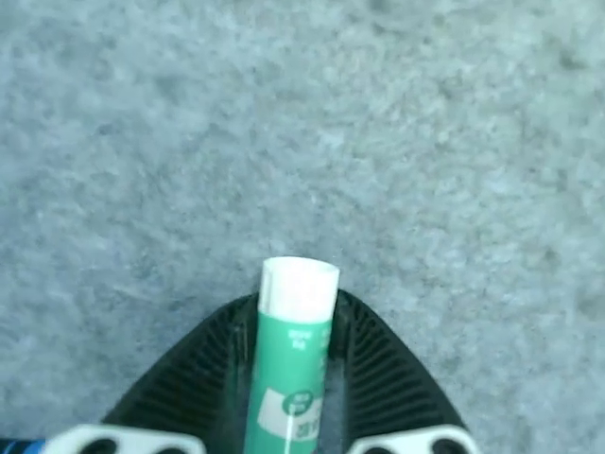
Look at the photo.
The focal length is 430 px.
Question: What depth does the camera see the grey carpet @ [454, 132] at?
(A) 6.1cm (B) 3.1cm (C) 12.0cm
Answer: (C)

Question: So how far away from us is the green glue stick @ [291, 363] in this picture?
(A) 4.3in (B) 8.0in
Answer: (A)

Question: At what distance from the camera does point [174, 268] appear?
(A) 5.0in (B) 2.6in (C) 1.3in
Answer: (A)

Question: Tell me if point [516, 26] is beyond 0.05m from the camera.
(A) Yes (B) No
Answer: (A)

